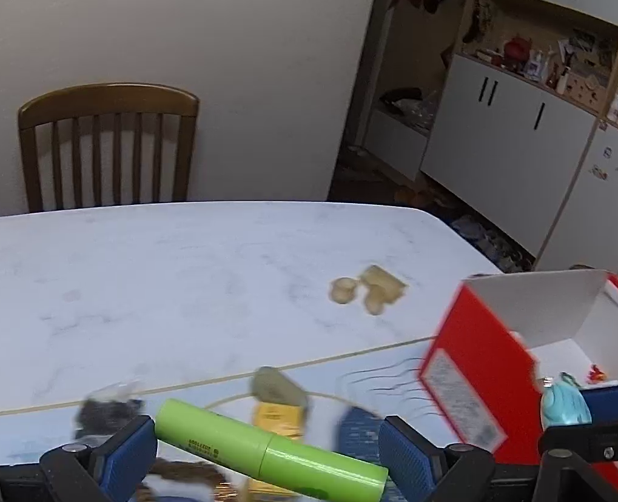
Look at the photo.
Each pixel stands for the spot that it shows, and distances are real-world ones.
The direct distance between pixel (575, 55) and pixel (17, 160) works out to 2591 mm.
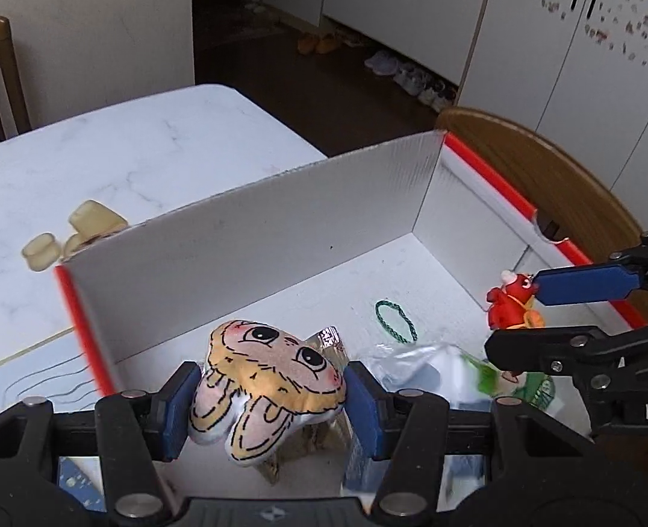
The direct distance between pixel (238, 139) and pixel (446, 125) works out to 273 mm.
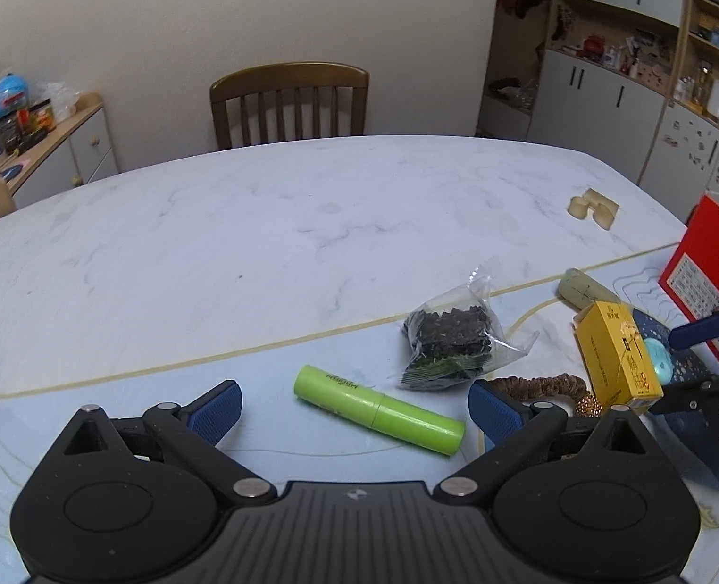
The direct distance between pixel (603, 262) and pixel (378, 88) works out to 981 mm.
